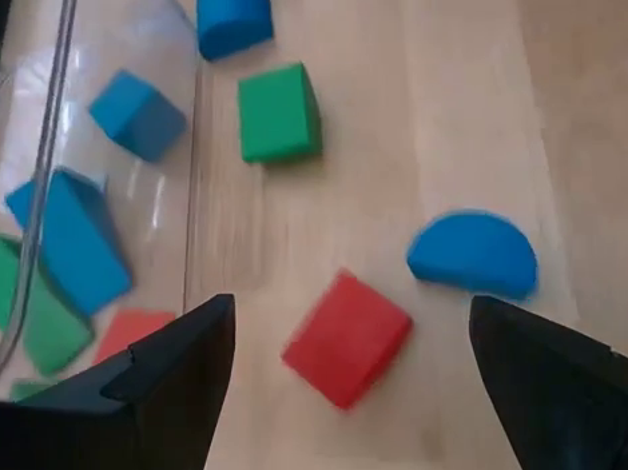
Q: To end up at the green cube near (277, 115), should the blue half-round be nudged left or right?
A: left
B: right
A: A
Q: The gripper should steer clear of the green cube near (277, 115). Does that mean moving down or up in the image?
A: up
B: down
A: B
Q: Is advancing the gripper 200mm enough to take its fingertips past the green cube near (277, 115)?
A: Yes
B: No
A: A
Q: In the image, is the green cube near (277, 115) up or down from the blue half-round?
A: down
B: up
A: B
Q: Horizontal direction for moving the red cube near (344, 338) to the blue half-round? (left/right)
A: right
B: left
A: A
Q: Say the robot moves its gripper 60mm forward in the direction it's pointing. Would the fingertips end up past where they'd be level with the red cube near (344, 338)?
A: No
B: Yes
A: B
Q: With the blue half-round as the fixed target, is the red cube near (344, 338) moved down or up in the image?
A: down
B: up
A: B
